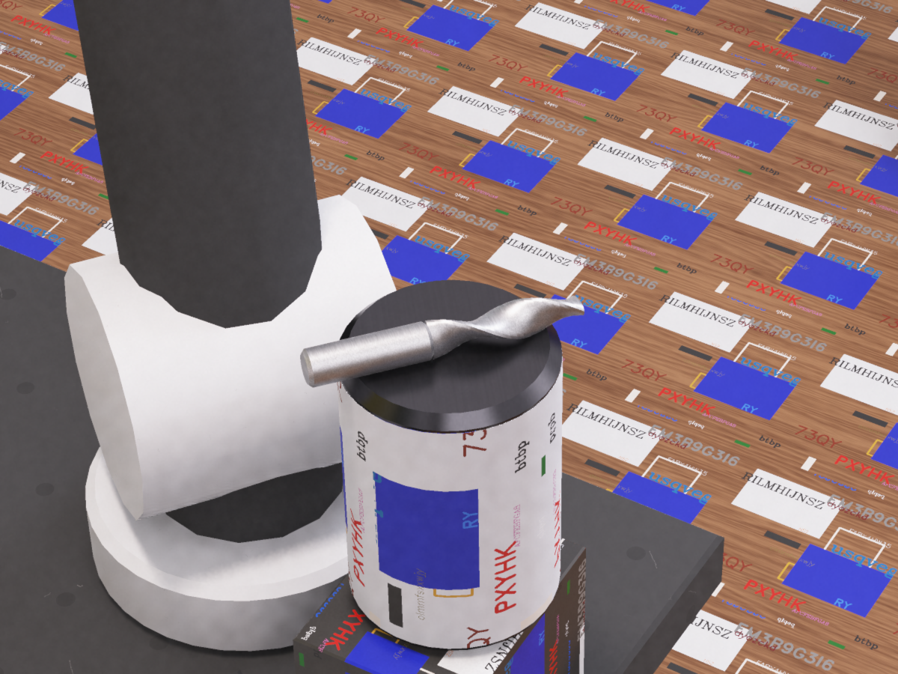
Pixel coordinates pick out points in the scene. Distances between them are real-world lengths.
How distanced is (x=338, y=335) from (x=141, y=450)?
0.081m

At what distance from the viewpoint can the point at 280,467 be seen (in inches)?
40.13

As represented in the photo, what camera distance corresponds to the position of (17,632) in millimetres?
1066

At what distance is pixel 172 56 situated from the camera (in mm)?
941

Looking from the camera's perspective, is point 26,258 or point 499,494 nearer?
point 499,494

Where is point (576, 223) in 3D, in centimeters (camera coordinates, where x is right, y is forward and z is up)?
(10.9, 240.5, 9.7)

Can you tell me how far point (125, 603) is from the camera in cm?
106.4

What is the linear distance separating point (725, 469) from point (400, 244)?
380 mm

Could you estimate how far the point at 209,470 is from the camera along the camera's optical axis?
3.291 feet

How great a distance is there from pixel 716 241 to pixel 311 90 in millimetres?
419

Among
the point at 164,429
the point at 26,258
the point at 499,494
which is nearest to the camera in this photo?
the point at 499,494

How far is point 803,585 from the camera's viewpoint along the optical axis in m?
2.079

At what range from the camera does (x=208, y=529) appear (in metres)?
1.050

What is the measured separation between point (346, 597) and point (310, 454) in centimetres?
6.4

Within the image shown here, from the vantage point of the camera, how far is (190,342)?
0.987m

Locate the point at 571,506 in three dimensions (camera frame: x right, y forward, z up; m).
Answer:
(0.048, 1.112, -0.067)

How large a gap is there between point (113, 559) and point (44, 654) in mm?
45

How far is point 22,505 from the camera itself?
1.117 metres

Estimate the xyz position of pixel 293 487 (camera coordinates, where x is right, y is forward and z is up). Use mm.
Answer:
(-58, 1041, -56)

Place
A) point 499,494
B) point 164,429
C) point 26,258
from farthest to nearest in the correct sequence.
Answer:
1. point 26,258
2. point 164,429
3. point 499,494

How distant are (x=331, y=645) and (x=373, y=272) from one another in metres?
0.137

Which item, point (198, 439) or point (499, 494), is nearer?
point (499, 494)

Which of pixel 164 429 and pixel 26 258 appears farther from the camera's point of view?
pixel 26 258
